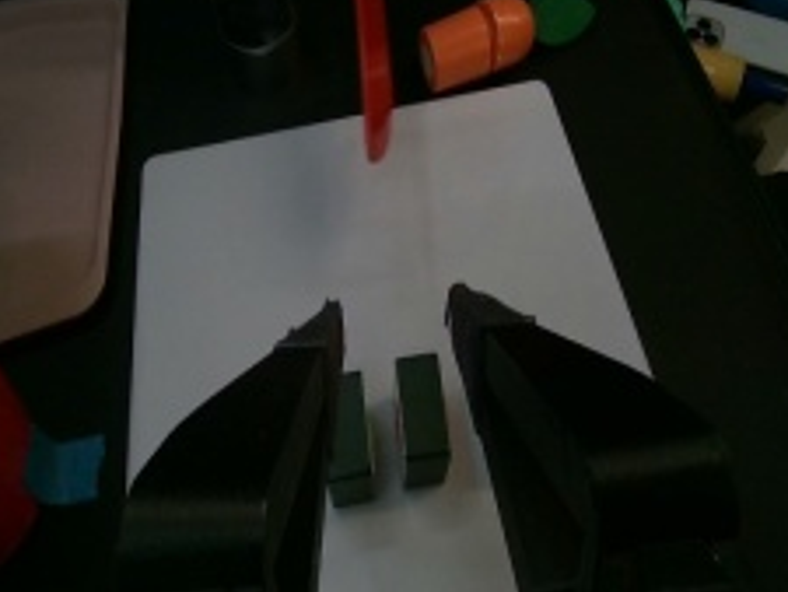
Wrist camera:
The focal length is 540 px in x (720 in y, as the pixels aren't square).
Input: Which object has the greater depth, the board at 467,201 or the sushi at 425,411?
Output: The board
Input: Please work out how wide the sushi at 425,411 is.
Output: Around 20 millimeters
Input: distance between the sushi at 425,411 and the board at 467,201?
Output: Around 118 millimeters
